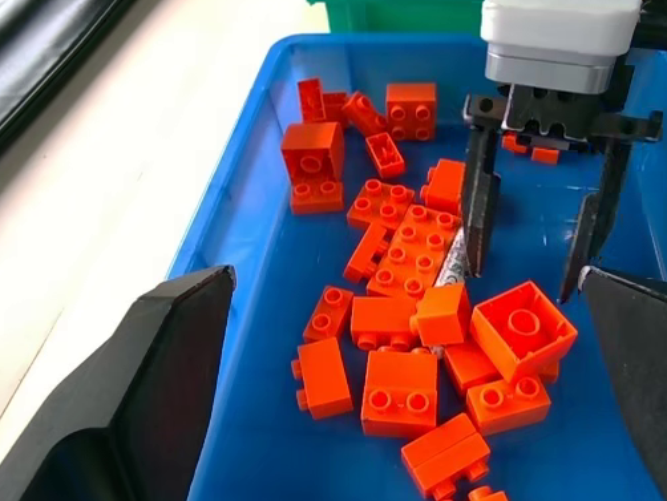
| the point at (76, 35) vs the silver battery at (453, 262) nearer camera | The silver battery at (453, 262). |
| direct distance the point at (544, 142)–the silver battery at (453, 262) | 6.7 centimeters. |
| sensor-to-point at (509, 360) distance | 19.1 centimeters. |
| more distant: the point at (544, 142) or the point at (540, 181) | The point at (540, 181). |
| deeper of the point at (188, 53) and the point at (351, 68) | The point at (188, 53). |
| the point at (424, 140) distance to camera | 31.8 centimeters. |
| Euclidean the point at (509, 360)–the point at (76, 35) | 40.1 centimeters. |
